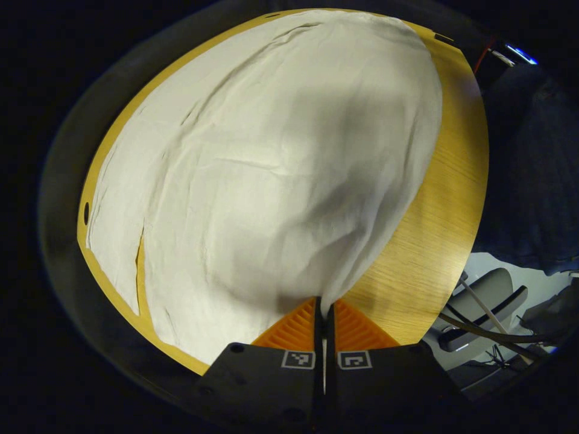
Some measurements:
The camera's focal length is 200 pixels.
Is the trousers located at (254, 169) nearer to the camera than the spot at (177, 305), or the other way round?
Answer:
The trousers located at (254, 169), I think.
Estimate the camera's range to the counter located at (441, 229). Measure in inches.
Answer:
4.6 in or so.
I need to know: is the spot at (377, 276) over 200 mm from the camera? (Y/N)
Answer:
N
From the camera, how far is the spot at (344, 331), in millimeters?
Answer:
That's 88 mm.
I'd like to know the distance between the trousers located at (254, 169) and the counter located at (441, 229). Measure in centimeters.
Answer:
I'd say 16.2 cm.
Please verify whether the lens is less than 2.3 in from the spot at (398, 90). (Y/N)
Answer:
N
